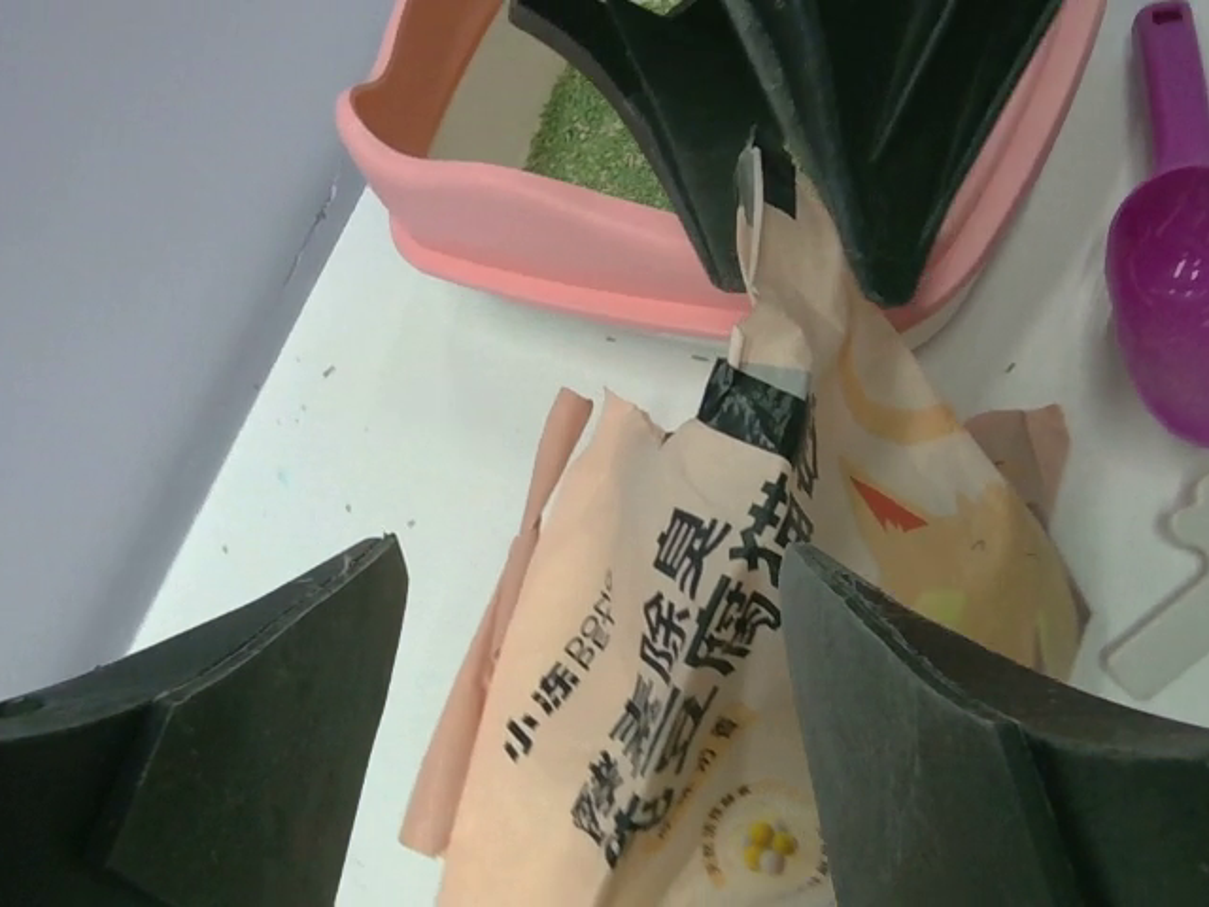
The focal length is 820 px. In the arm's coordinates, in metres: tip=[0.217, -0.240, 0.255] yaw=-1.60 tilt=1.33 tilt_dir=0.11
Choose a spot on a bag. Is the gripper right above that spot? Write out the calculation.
Bag: pixel (696, 626)
Where the gripper would land: (750, 631)
Error right in the picture: about -0.013 m
Error up in the picture: about 0.002 m
Picture right, in the arm's axes = (cos(yaw), sin(yaw)) = (cos(-1.60), sin(-1.60)) = (-0.029, -1.000)
Picture up, in the arm's axes = (-sin(yaw), cos(yaw)) = (1.000, -0.029)
Move = error right * picture right + error up * picture up = -0.013 * (-0.029, -1.000) + 0.002 * (1.000, -0.029) = (0.002, 0.013) m
New position = tip + move = (0.217, -0.240) + (0.002, 0.013) = (0.219, -0.227) m
Length of the move = sqrt(0.002^2 + 0.013^2) = 0.013 m
Lined up (within 0.02 m)? 0.013 < 0.02, so yes
